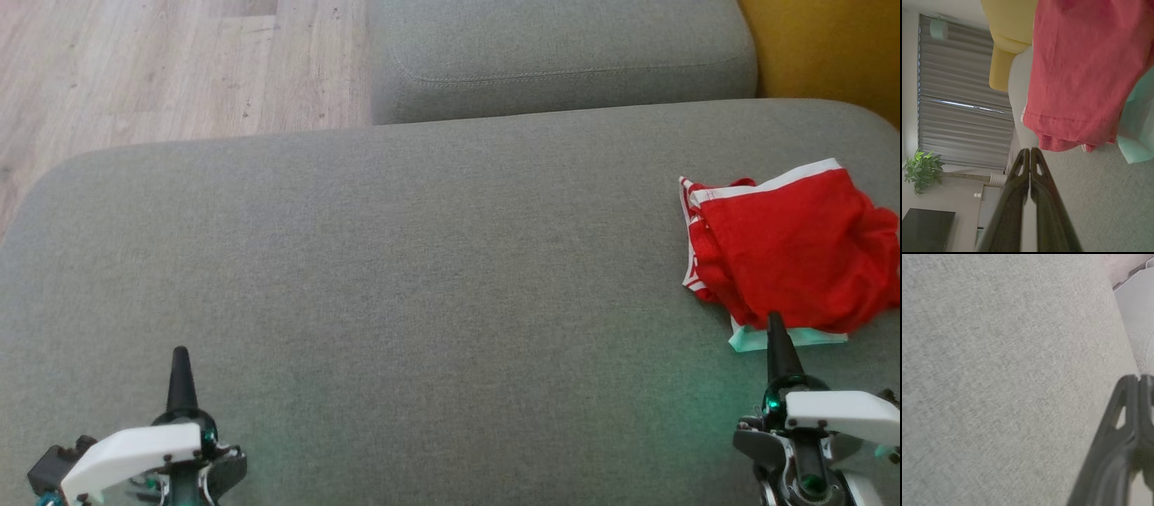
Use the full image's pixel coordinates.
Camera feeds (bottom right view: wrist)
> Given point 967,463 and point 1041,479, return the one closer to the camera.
point 967,463
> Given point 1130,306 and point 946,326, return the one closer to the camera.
point 946,326
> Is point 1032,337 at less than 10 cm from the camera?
no
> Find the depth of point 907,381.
14.8 cm
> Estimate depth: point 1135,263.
186.8 cm
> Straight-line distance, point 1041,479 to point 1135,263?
192.7 cm
